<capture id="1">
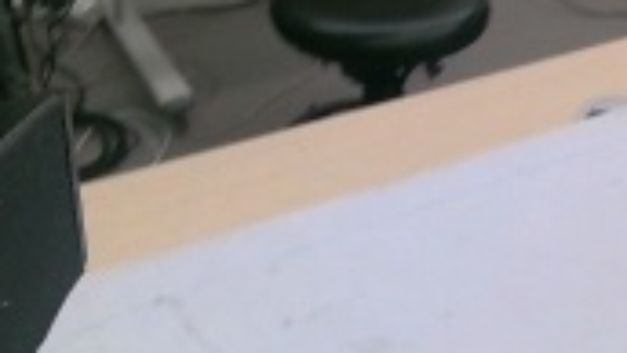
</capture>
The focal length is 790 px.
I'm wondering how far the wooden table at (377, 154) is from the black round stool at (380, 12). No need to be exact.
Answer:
62 centimetres
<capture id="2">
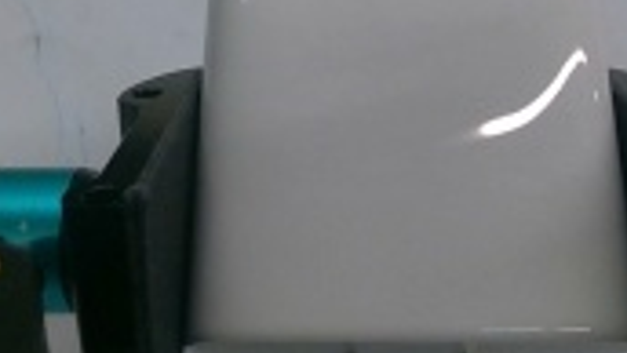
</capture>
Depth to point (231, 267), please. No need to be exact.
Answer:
9 centimetres
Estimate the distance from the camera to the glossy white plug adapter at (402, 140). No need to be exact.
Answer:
9 centimetres
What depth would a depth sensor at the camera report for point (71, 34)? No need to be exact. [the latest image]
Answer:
17 centimetres
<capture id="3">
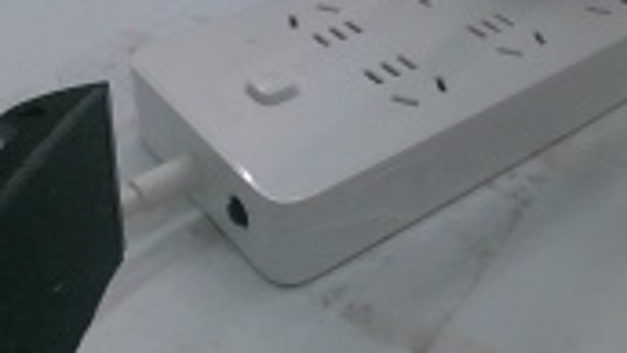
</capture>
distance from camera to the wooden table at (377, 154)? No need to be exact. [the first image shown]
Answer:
46 centimetres
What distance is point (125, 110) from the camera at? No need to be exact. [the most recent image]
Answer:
27 centimetres
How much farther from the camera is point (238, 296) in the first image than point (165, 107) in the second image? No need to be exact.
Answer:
27 centimetres
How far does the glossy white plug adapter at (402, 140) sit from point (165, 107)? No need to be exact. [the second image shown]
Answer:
3 centimetres
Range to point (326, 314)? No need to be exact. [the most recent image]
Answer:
20 centimetres
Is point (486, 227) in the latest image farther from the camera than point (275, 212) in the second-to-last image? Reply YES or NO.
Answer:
YES
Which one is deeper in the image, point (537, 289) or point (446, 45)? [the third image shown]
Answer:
Point (446, 45)
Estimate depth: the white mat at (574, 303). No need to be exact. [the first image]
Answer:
36 centimetres
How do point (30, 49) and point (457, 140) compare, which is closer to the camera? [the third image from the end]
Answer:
Point (457, 140)
